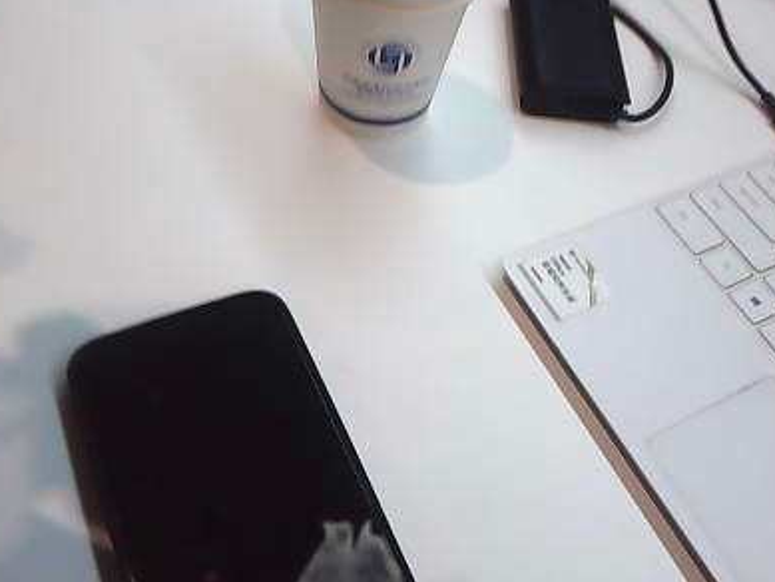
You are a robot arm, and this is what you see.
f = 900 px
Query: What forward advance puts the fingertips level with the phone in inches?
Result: 5.5 inches.
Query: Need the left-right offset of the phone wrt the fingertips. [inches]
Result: Left by 2.2 inches.
